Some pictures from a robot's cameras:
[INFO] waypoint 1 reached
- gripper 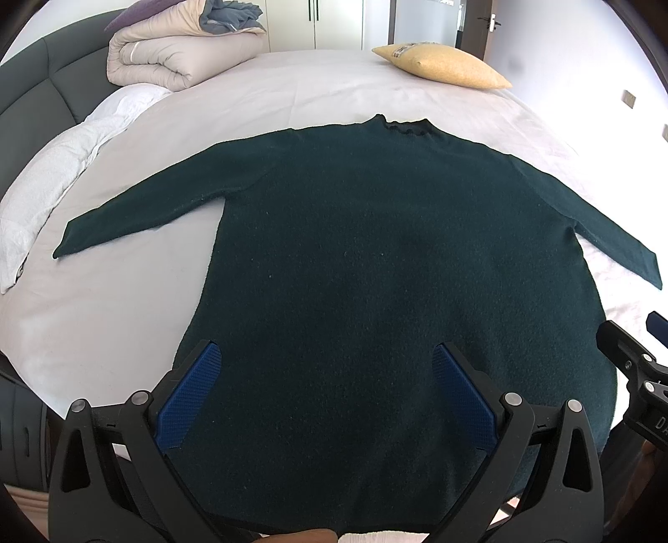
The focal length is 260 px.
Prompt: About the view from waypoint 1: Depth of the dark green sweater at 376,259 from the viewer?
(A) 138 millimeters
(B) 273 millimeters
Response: (B) 273 millimeters

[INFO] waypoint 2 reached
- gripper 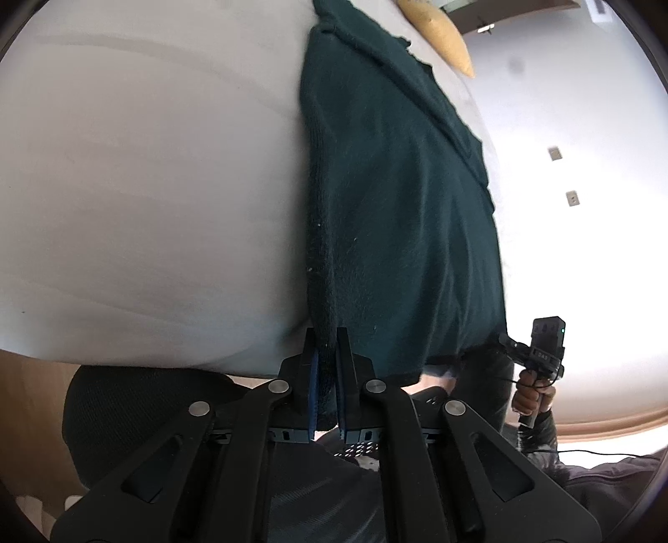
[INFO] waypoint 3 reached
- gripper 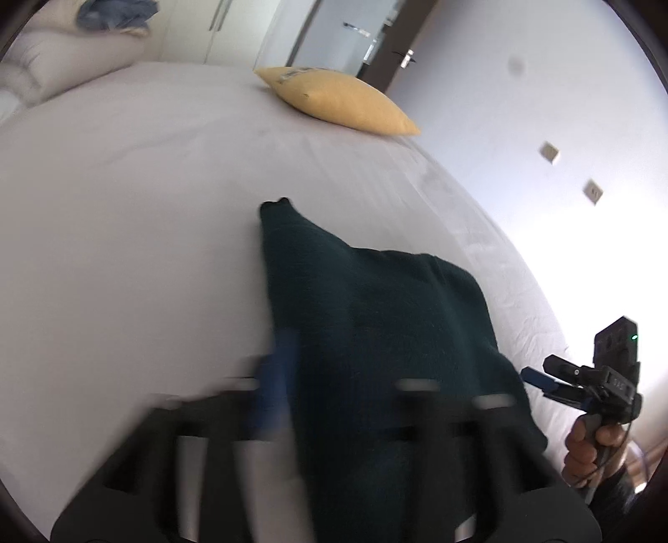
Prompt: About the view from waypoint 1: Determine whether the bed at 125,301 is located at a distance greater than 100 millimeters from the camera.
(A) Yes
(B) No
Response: (A) Yes

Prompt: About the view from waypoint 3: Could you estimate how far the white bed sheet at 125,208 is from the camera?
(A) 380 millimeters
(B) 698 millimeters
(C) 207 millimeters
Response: (C) 207 millimeters

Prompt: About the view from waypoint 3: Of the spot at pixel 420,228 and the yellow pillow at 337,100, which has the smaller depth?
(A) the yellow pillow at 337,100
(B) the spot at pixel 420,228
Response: (B) the spot at pixel 420,228

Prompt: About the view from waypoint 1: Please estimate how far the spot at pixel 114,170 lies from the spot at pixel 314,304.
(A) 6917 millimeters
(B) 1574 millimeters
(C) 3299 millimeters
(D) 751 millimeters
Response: (D) 751 millimeters

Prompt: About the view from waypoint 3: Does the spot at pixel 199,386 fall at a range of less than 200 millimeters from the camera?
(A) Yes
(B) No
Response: (A) Yes

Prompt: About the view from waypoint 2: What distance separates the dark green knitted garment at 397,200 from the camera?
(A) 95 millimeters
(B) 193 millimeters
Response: (B) 193 millimeters

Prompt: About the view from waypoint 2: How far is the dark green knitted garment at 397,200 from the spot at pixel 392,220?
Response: 20 millimeters

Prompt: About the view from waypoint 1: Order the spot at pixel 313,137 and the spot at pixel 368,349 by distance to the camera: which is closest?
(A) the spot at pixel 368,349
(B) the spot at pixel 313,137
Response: (A) the spot at pixel 368,349

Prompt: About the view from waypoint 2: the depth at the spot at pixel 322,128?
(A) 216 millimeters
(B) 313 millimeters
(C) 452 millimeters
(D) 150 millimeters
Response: (D) 150 millimeters

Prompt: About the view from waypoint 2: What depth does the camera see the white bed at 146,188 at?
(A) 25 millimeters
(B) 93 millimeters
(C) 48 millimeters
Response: (B) 93 millimeters

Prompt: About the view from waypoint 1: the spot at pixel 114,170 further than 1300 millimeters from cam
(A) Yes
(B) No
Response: (B) No

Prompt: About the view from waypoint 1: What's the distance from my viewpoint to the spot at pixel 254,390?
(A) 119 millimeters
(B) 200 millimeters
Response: (B) 200 millimeters

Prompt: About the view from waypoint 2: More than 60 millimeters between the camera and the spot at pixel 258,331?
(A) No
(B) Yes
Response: (B) Yes

